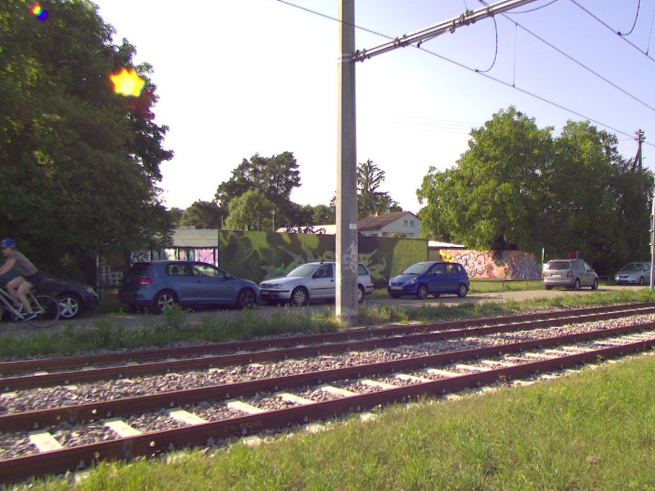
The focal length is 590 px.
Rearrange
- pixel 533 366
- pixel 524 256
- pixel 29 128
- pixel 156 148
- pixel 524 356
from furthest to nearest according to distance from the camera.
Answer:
1. pixel 524 256
2. pixel 156 148
3. pixel 29 128
4. pixel 524 356
5. pixel 533 366

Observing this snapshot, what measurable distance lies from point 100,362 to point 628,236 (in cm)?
4435

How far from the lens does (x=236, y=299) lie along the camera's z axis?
58.0 feet

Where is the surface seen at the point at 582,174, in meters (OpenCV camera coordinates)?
(19.40, -5.14, 44.41)

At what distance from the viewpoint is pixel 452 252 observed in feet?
183

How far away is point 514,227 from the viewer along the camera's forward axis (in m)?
45.3

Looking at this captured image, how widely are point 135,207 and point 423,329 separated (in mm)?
10781

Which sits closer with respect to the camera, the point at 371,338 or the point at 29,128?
the point at 371,338

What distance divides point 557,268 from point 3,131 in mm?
25459

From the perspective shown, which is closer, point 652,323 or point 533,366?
point 533,366

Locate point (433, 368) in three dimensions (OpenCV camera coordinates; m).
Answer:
(1.56, 1.73, 8.54)

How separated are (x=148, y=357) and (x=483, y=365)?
5263mm

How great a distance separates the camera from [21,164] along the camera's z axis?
16.2m

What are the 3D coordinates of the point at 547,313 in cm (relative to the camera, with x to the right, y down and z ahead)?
(645, 191, 1694)

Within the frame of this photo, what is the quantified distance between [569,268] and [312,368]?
25.6 m

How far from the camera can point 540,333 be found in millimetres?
12489

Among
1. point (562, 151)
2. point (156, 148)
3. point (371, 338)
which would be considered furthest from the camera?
point (562, 151)

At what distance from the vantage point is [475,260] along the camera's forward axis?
53327 millimetres

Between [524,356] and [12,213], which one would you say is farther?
[12,213]

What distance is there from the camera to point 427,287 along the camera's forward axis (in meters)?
23.5

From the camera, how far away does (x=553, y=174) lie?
48381mm

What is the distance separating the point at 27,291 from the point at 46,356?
3.66m

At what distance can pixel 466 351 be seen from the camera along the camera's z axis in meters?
9.34
